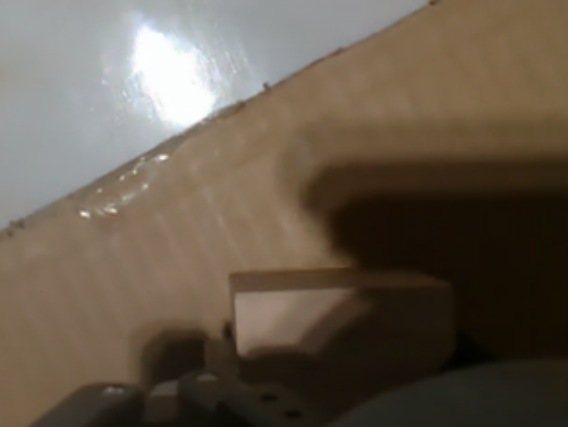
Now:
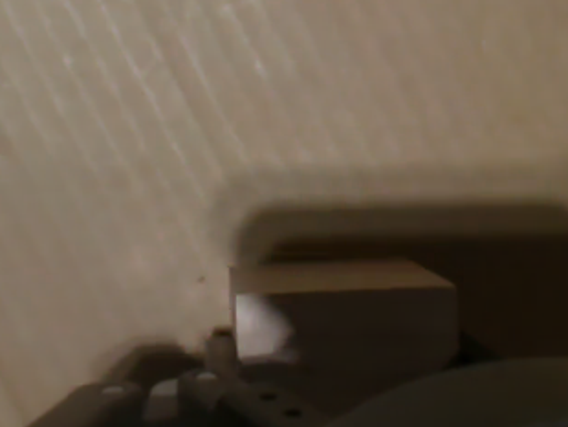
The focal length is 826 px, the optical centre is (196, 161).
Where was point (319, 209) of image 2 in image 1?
out of view
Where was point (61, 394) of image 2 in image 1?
out of view
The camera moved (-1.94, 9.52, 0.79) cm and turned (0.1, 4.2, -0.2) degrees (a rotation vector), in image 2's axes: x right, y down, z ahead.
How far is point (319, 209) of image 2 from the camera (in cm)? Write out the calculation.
In image 1: out of view, so can't triangulate
Estimated depth: about 23.6 cm
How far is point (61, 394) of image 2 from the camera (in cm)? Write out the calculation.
In image 1: out of view, so can't triangulate
Estimated depth: about 23.5 cm
